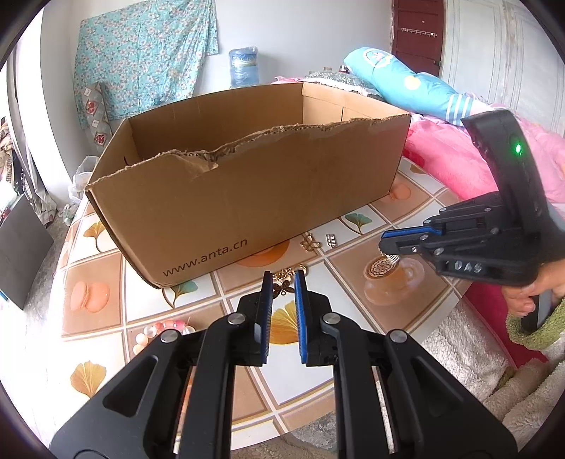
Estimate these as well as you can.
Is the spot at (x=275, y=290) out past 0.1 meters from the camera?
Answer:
yes
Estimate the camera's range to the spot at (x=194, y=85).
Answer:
1.500 meters
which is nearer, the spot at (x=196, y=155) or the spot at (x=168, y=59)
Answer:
the spot at (x=196, y=155)
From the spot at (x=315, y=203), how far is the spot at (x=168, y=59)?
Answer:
2.013 meters
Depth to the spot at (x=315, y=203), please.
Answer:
0.197 meters
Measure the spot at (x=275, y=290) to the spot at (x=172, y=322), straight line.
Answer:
0.088 meters
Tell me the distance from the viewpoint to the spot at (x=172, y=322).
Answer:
0.140 meters
